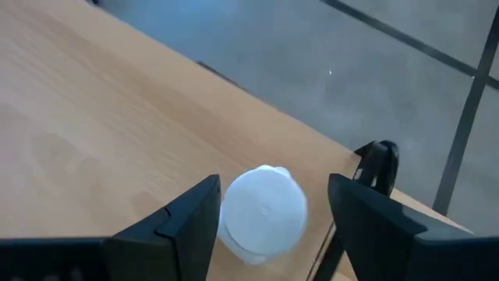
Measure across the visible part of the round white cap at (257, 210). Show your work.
Physical size: about 4.0 cm
Endpoints: (235, 179), (287, 250)
Size in pixels = sqrt((287 - 235)^2 + (250 - 179)^2) = 88 px
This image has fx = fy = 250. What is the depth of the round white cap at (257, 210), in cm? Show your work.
Distance = focal length * physical size / size in pixels = 250 * 4.0 / 88 = 11.4 cm
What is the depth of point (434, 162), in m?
1.33
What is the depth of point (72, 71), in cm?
21.6
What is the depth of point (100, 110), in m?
0.21
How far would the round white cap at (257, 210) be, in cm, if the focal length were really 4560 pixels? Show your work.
Distance = focal length * physical size / size in pixels = 4560 * 4.0 / 88 = 207.3 cm
